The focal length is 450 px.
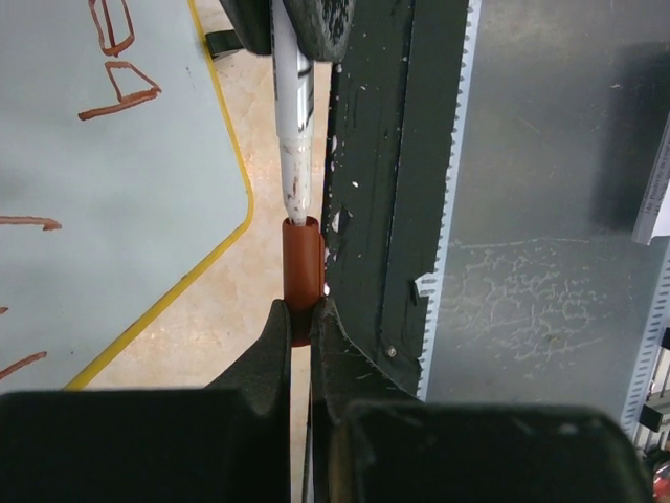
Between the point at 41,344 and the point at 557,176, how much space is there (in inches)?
18.79

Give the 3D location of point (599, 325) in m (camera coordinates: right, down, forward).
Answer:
(0.324, 0.091, 0.575)

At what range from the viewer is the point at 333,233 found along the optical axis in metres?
0.390

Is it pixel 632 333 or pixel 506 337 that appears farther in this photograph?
pixel 632 333

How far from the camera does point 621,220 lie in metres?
0.539

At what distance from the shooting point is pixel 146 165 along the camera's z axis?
0.752 feet

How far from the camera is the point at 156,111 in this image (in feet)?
0.788

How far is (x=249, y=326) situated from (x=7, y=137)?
0.252 meters

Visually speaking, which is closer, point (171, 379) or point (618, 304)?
point (171, 379)

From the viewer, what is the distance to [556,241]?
0.504m

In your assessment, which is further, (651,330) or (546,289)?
(651,330)

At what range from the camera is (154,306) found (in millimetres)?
226

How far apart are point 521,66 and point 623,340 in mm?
390

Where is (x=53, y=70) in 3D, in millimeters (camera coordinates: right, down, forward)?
(-119, -76, 181)

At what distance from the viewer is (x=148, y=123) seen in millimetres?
233

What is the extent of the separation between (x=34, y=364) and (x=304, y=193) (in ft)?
0.414

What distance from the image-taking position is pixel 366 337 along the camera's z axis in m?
0.433

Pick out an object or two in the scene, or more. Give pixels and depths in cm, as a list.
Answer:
- reddish-brown cap (304, 262): 13.2 cm
- marker (291, 126): 11.3 cm
